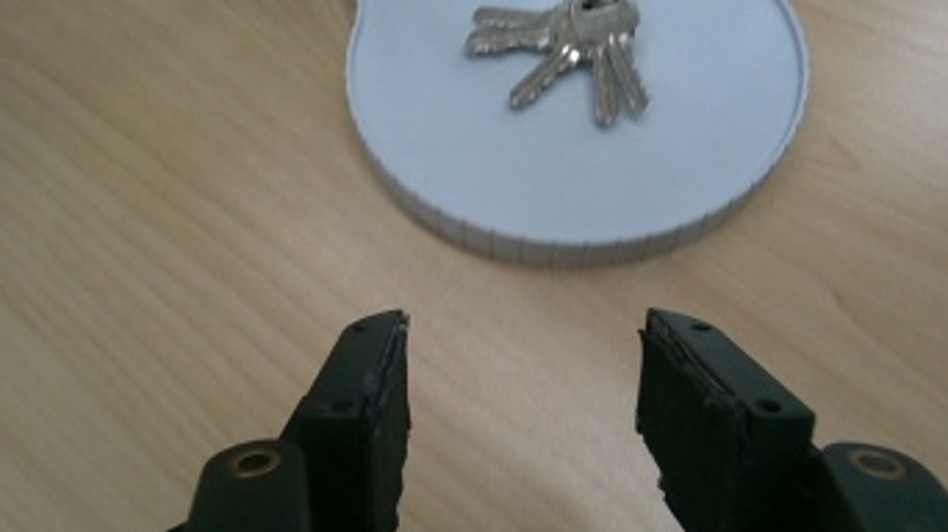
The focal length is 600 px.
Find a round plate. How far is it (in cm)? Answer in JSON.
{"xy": [544, 189], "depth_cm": 20.2}
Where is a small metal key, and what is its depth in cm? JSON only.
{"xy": [583, 31], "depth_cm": 21.6}
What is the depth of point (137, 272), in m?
0.215
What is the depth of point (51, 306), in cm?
21.2
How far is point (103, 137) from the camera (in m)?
0.240
